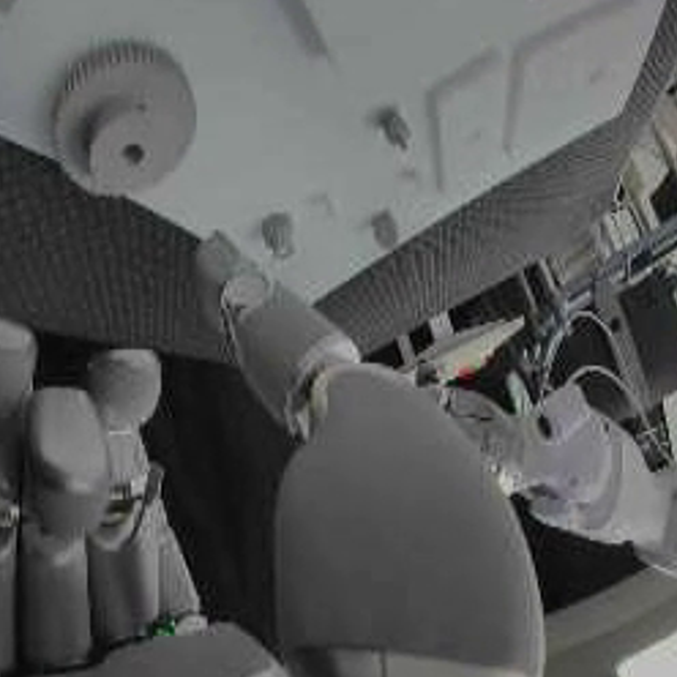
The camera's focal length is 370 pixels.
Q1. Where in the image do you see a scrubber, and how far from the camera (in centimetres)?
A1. Not in view

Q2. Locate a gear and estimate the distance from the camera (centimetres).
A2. <129, 116>, 11 centimeters

